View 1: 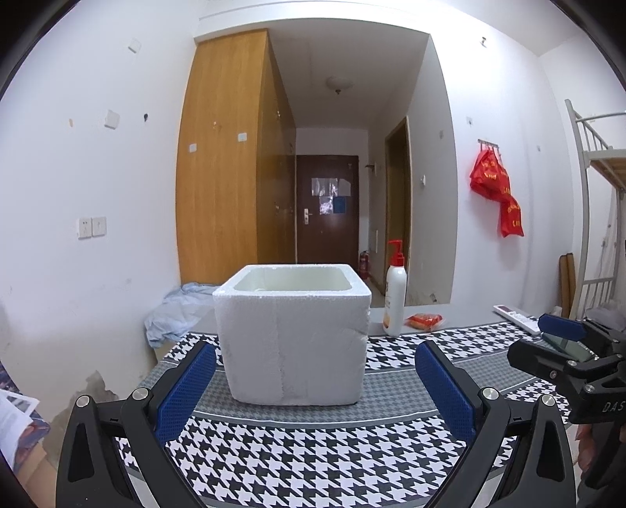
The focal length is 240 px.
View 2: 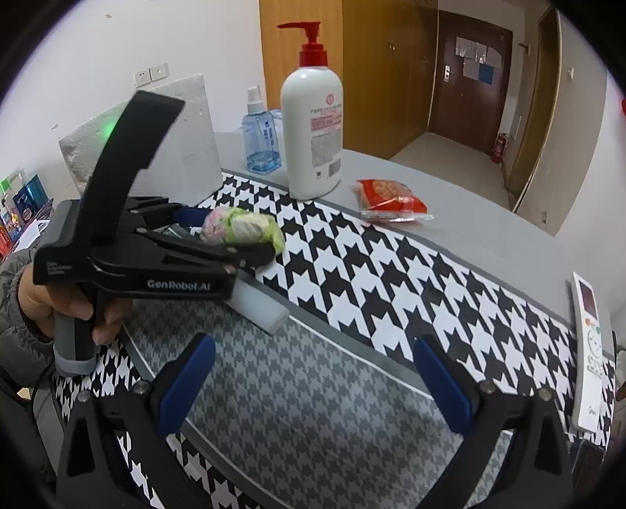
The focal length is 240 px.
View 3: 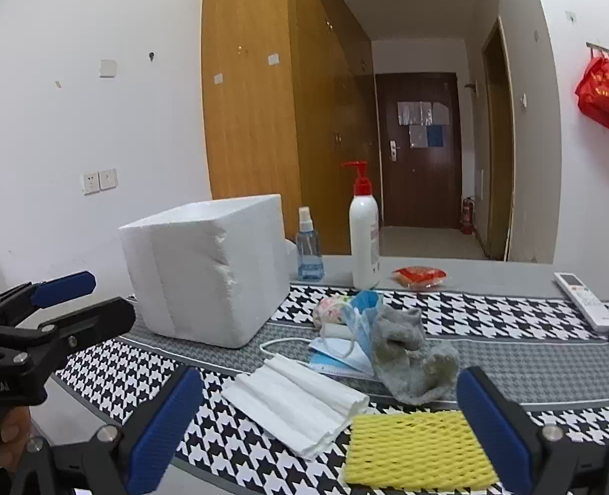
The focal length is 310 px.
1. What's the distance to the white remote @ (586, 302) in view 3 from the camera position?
Roughly 29.5 centimetres.
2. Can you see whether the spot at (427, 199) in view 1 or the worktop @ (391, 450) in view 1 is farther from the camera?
The spot at (427, 199) in view 1.
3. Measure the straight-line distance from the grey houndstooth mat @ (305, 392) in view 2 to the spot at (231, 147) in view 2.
Roughly 44.3 centimetres.
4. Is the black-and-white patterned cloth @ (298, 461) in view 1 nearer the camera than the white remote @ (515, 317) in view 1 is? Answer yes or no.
Yes.
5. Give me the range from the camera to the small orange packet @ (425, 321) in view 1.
Roughly 49.3 centimetres.
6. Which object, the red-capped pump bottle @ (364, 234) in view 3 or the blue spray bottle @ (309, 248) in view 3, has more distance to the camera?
The blue spray bottle.
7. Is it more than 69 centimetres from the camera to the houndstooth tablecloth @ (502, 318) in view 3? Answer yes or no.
No.
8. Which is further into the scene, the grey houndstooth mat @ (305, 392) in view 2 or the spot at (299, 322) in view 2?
The spot at (299, 322) in view 2.
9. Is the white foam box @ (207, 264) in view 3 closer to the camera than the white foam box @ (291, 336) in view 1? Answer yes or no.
No.
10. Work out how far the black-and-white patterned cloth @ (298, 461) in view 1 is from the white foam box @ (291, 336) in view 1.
Roughly 14.5 centimetres.
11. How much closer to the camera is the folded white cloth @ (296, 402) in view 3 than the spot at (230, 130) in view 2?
99.1 centimetres.
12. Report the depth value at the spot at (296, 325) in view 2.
Roughly 16.2 centimetres.
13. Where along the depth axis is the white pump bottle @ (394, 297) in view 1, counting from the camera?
Roughly 46.0 centimetres.
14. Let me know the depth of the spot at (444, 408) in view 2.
Roughly 7.0 centimetres.
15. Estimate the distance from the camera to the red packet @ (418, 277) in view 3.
Roughly 44.8 centimetres.
